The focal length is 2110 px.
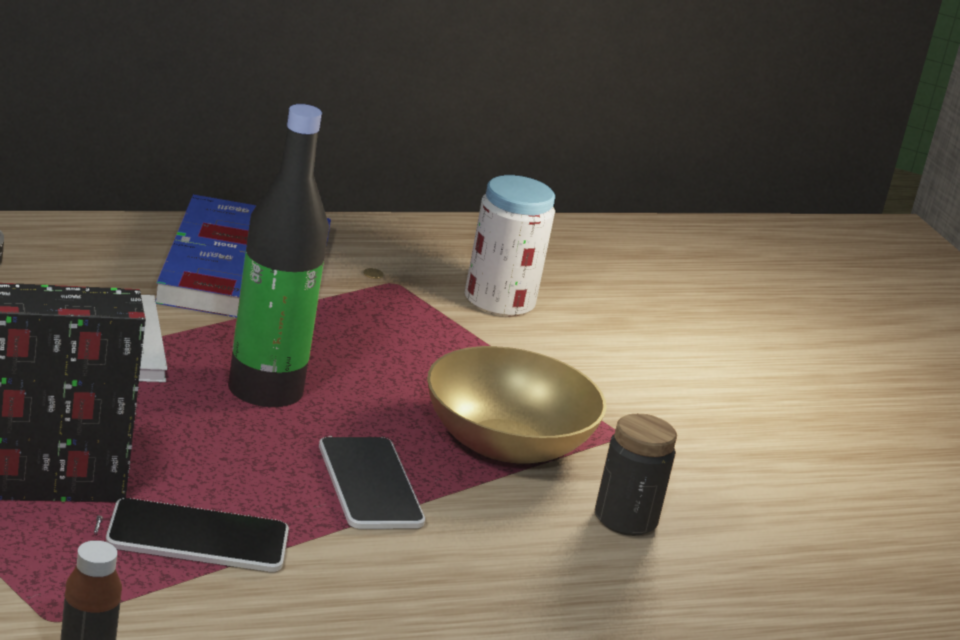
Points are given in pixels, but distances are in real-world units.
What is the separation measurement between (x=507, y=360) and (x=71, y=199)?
64.8 cm

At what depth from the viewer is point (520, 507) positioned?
2.000m

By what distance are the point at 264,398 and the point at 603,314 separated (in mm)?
483

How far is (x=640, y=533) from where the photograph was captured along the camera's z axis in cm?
198.3

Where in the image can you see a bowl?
[514,403]

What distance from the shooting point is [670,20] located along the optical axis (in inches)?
105.40

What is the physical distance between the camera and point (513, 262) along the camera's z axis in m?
2.316

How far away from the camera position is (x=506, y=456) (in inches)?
79.85

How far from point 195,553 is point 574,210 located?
1.068 m

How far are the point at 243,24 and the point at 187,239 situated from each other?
300mm

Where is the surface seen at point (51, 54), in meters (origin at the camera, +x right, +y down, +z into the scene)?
(-0.489, -0.303, 2.413)

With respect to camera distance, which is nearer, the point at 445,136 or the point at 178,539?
the point at 178,539

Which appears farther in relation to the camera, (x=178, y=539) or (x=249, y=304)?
(x=249, y=304)

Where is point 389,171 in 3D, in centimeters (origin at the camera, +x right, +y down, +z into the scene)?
(-11.3, -18.6, 264.1)

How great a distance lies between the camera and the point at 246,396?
82.03 inches

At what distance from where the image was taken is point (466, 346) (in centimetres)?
227.2

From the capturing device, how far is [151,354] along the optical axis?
2.109 meters

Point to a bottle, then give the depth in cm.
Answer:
[281, 275], 201.9 cm

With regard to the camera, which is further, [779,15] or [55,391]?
[779,15]
